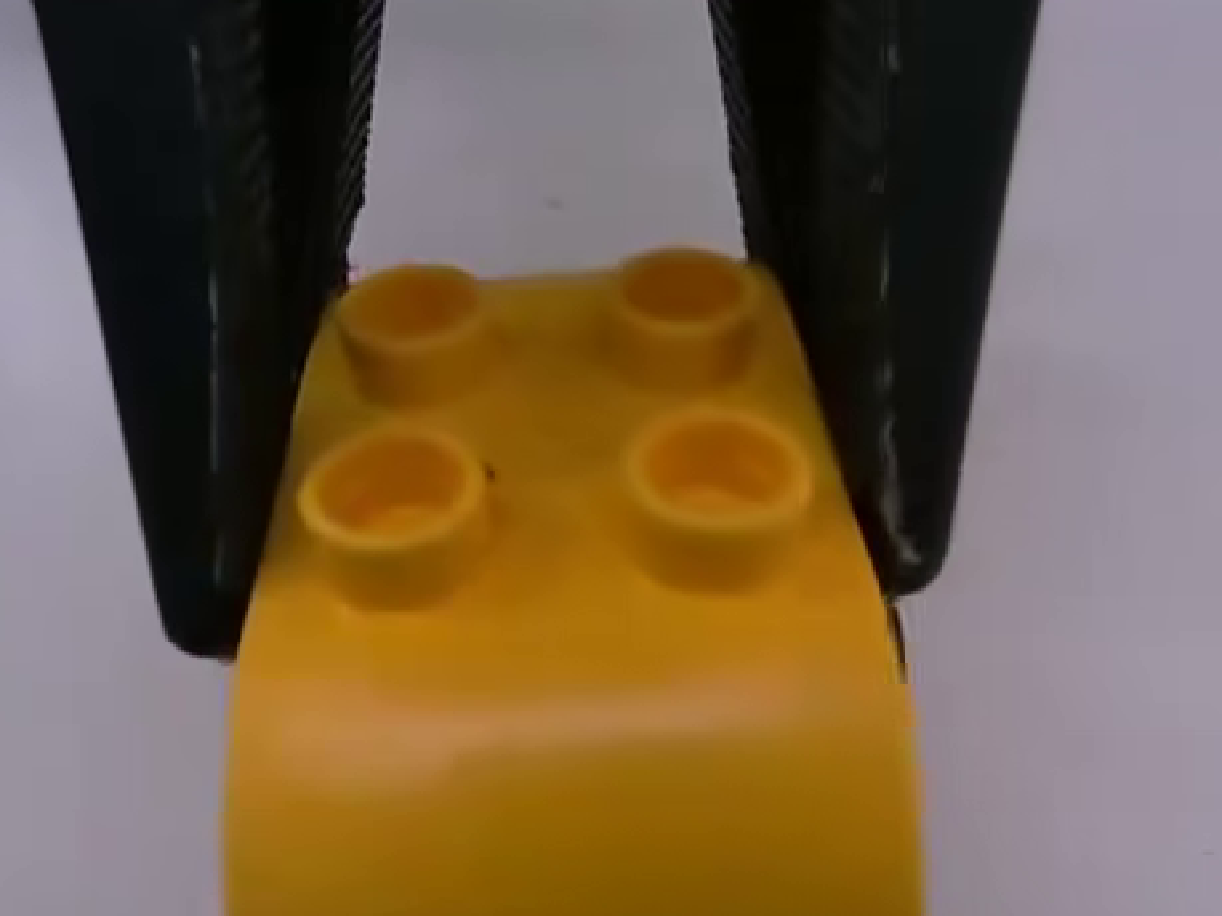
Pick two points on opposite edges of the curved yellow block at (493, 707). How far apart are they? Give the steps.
Real size ≈ 3.5 cm
Opposite edges: (233, 724), (902, 682)
Size in pixels = sqrt((902 - 233)^2 + (724 - 682)^2) = 670 px
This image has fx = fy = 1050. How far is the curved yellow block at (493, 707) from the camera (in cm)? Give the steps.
Depth = focal length * real size / size in pixels = 1050 * 3.5 / 670 = 5.5 cm
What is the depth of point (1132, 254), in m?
0.169
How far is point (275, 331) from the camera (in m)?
0.062
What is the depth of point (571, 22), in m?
0.224
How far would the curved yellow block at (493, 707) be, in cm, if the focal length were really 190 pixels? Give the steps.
Depth = focal length * real size / size in pixels = 190 * 3.5 / 670 = 1.0 cm
